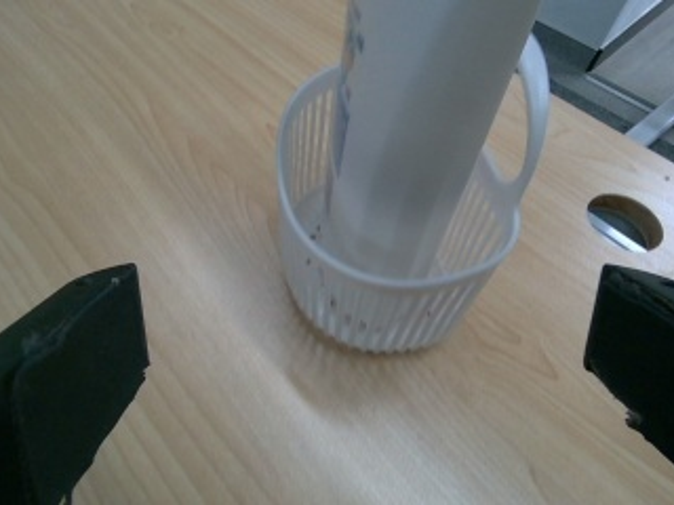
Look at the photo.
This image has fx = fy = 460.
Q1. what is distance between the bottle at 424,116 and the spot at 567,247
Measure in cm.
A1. 19.3

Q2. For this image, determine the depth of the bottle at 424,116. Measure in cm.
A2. 15.3

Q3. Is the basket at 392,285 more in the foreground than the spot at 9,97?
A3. Yes

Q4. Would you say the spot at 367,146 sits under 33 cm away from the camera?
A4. Yes

